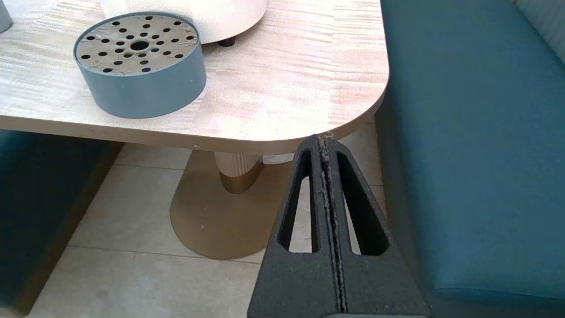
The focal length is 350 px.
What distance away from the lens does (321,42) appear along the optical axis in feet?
1.400

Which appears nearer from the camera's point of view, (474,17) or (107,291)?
(107,291)

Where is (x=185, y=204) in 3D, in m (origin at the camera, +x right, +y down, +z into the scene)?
(-0.329, 0.150, 1.162)

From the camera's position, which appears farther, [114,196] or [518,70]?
[114,196]

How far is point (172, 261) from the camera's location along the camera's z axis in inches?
40.23

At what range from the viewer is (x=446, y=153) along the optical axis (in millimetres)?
705

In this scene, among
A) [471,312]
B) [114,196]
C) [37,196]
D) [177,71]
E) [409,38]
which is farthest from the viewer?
[114,196]

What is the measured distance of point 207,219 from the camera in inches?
44.20

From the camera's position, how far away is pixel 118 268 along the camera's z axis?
99.7 centimetres

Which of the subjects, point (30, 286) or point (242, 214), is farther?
point (242, 214)

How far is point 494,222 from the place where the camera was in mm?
596

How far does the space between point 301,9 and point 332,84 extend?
175mm

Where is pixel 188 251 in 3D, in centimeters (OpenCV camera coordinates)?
(-28.4, 28.0, 104.2)

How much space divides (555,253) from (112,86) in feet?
2.269

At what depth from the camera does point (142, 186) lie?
120.6cm

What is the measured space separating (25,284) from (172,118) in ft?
2.723

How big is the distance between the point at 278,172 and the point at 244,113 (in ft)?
2.954

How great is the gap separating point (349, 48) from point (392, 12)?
82.4 cm

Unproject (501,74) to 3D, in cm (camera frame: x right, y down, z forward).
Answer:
(56.7, -21.9, 88.6)

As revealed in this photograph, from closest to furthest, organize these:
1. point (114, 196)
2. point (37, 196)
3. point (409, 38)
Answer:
point (37, 196)
point (409, 38)
point (114, 196)

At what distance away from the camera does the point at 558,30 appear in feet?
3.436

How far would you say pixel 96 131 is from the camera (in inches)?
13.23

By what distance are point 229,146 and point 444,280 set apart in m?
0.438
